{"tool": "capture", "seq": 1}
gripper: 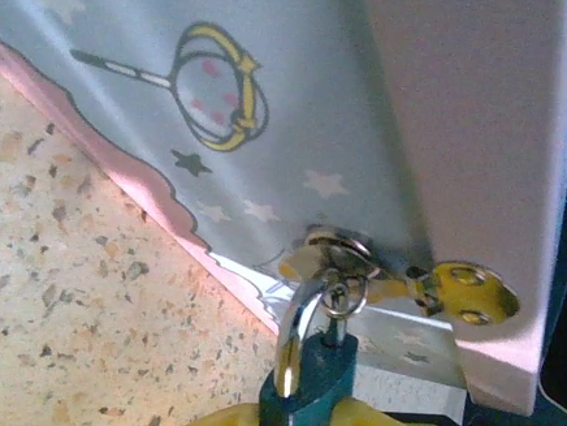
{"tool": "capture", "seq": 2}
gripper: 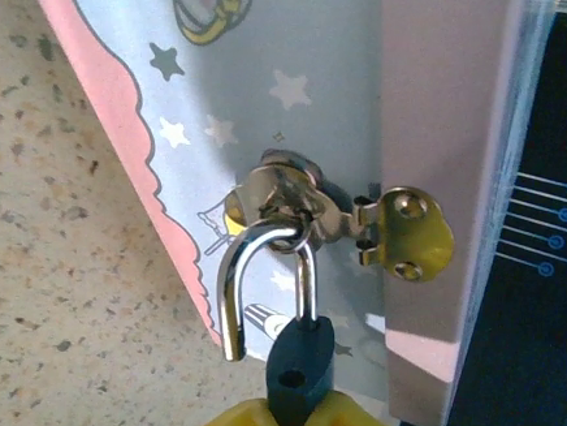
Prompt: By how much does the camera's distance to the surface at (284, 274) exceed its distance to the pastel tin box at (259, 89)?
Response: 28 mm

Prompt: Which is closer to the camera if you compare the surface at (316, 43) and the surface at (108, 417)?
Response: the surface at (316, 43)

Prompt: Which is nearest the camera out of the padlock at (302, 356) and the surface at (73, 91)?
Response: the padlock at (302, 356)

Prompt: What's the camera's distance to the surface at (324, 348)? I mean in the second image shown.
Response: 90 mm

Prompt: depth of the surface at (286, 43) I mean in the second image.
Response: 71 mm

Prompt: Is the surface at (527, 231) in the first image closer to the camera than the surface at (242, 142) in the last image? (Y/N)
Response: Y

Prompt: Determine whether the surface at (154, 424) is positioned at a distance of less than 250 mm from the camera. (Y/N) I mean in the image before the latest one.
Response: Y

